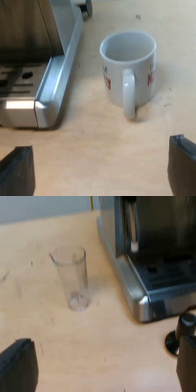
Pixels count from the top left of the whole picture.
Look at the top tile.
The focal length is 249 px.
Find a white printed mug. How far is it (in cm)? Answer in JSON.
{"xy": [118, 81], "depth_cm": 36.0}
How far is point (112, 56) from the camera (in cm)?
39.8
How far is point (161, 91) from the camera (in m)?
0.418
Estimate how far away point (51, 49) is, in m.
0.436
